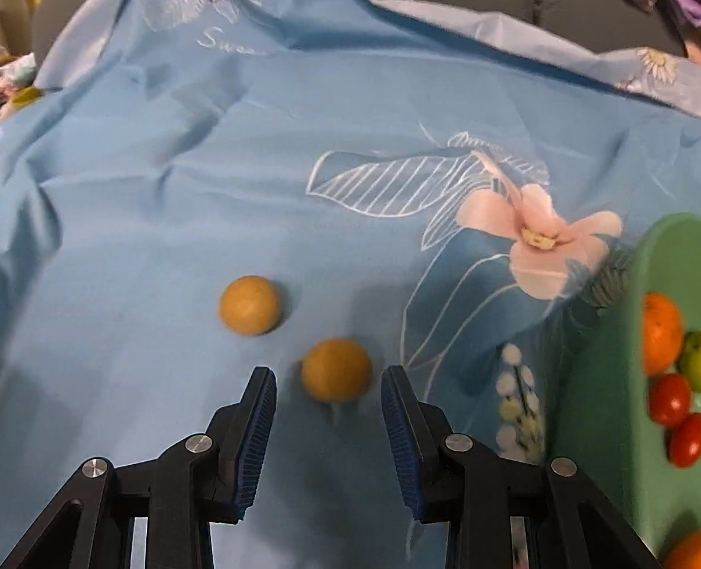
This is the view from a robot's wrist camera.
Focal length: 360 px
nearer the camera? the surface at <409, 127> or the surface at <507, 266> Looks like the surface at <507, 266>.
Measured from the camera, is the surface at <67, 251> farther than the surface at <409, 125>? No
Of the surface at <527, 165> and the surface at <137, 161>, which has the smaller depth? Looks like the surface at <137, 161>.
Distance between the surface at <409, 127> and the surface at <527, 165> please About 90 mm apart.
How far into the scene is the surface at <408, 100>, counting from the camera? Roughly 271 mm.
